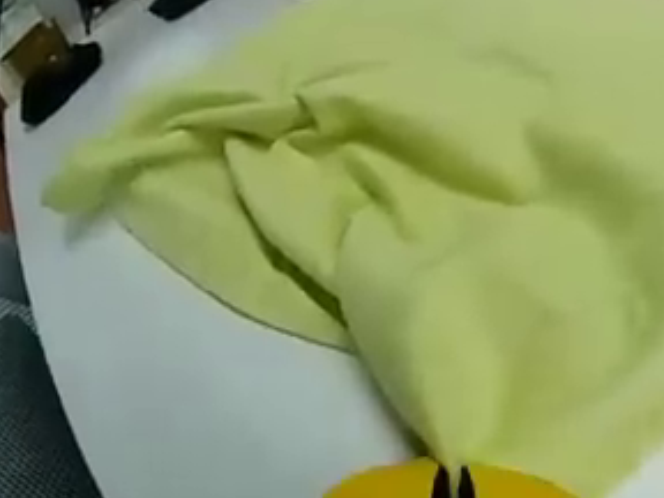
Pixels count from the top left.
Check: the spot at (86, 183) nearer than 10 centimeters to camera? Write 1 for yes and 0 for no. 0
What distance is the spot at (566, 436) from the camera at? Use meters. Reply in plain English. The camera is separated from the spot at (566, 436) by 0.111 meters.
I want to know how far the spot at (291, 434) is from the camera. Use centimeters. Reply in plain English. Along the camera's viewing axis, the spot at (291, 434) is 14.9 centimeters out.
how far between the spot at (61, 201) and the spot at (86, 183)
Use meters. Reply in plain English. The spot at (61, 201) and the spot at (86, 183) are 0.021 meters apart.
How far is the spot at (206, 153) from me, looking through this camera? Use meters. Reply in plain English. From where the picture was taken, the spot at (206, 153) is about 0.239 meters away.
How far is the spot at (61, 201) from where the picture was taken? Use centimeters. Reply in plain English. The distance from the camera to the spot at (61, 201) is 24.8 centimeters.
